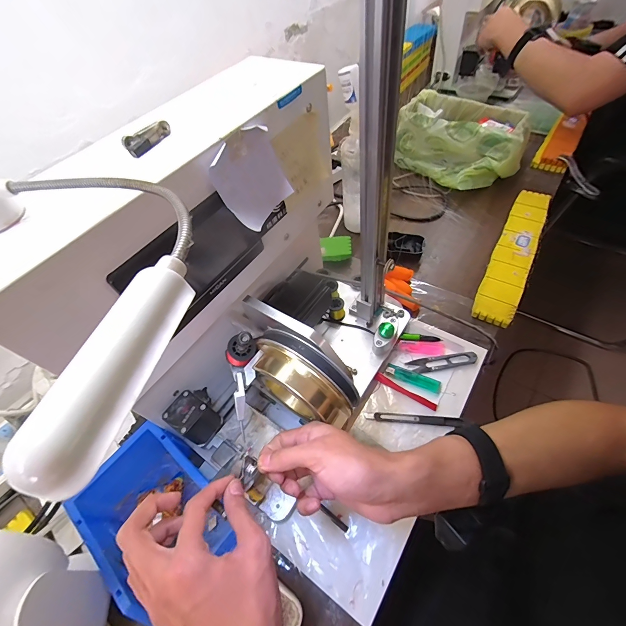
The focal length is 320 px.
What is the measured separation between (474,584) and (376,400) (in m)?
0.24

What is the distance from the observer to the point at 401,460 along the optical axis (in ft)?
0.85

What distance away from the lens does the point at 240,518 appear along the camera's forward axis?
0.26m

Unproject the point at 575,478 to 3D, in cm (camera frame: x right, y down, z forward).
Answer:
(24.4, 15.4, 29.8)

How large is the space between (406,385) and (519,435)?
184mm

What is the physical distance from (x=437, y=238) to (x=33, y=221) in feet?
1.95

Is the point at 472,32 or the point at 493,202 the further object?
the point at 472,32

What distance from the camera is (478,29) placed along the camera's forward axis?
33.71 inches

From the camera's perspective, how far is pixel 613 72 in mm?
572

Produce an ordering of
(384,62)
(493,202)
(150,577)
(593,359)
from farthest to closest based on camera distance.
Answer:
(593,359) → (493,202) → (384,62) → (150,577)

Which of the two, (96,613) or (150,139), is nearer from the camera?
(150,139)

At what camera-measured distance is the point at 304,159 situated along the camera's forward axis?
0.34 metres

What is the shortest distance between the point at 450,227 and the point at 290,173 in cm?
42.6

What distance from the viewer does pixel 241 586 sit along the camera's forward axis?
218 mm

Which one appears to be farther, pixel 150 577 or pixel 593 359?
pixel 593 359

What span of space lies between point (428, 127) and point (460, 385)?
0.56 metres

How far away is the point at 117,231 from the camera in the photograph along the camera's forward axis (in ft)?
0.73

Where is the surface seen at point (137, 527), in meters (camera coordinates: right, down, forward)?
(-0.128, 0.156, 0.233)

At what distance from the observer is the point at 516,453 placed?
279 mm

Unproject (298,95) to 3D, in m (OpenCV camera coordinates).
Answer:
(-0.014, -0.206, 0.303)

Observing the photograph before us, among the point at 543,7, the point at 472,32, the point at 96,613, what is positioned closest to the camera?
the point at 96,613

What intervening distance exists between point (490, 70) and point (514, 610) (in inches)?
45.77

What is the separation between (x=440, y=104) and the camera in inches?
29.76
